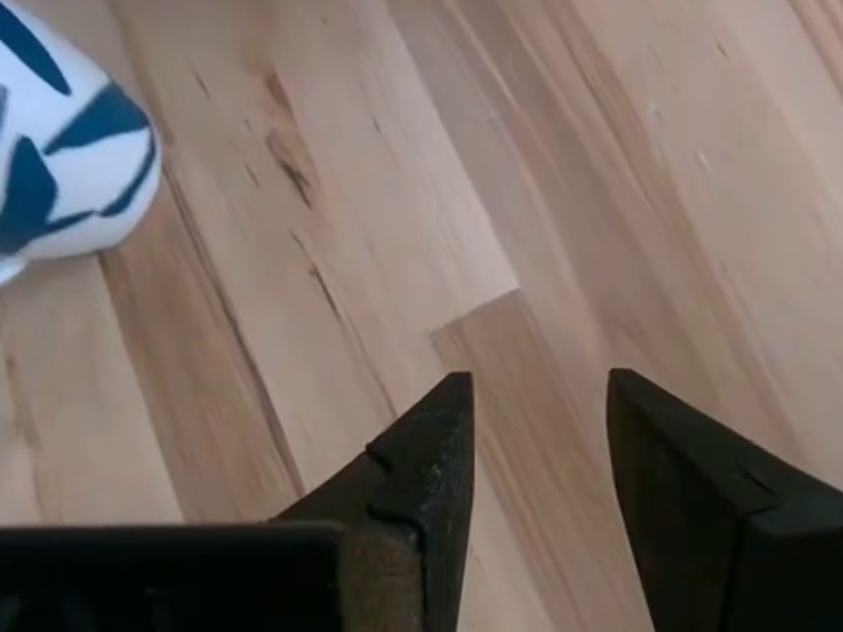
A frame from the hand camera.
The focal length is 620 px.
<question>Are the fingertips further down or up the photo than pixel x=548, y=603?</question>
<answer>Up.</answer>
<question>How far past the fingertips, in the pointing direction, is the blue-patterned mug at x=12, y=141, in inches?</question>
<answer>2.5in.</answer>
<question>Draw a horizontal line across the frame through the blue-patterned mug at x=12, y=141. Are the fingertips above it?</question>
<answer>No.</answer>
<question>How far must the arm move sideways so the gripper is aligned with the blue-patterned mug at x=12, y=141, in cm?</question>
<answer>Left by 13.1cm.</answer>
